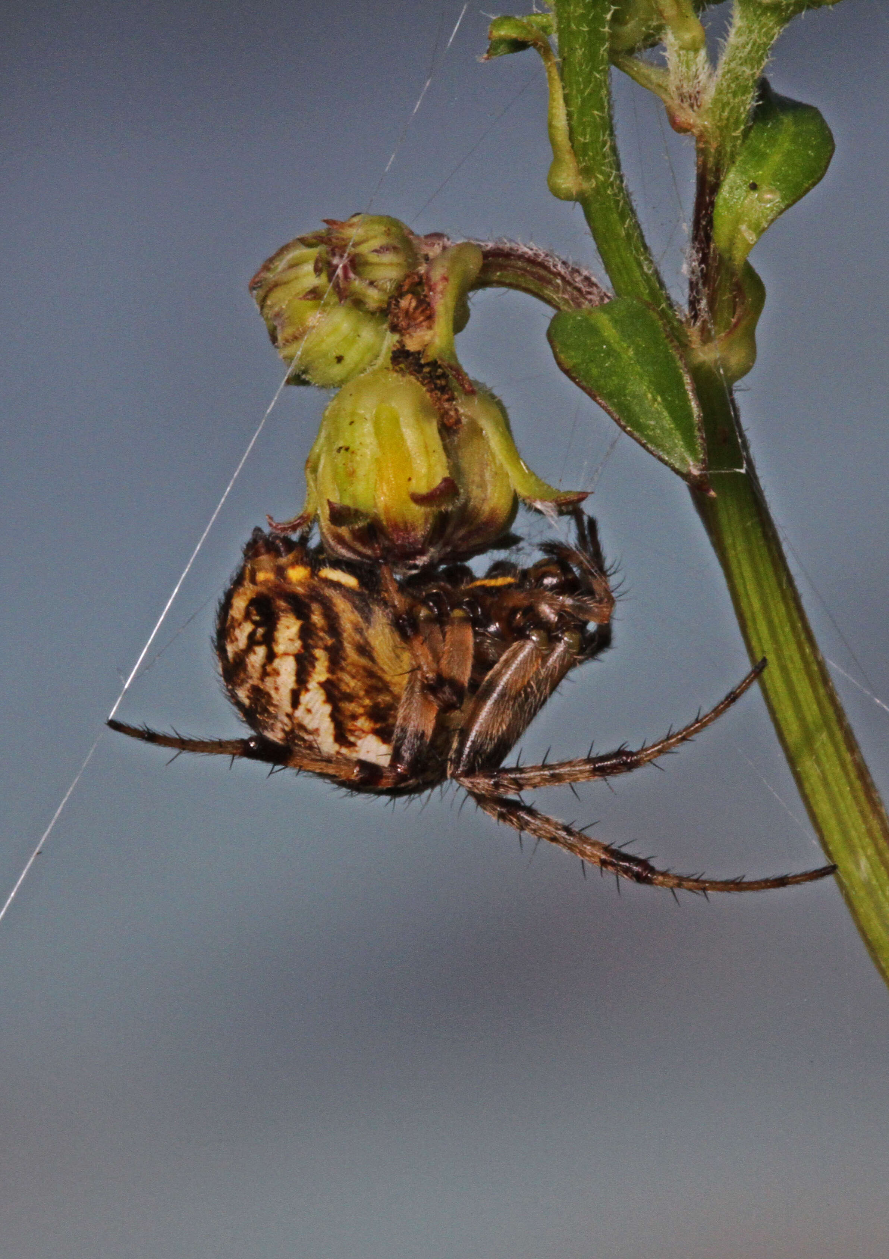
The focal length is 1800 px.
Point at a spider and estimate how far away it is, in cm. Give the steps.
Location: (426, 680)
Edge pixels: (219, 625), (829, 866)
Size in the image = √((829 − 219)² + (866 − 625)²) = 656 px
Real size ≈ 2.0 cm
Distance from the camera = focal length × real size / size in the image = 1800 × 2.0 / 656 = 5.5 cm
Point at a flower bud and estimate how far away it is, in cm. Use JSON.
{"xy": [417, 474], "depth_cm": 4.5}
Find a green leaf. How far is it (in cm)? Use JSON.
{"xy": [635, 378], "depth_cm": 4.0}
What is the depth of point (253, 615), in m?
0.05
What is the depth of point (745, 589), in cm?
4.3
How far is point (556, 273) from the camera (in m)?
0.04
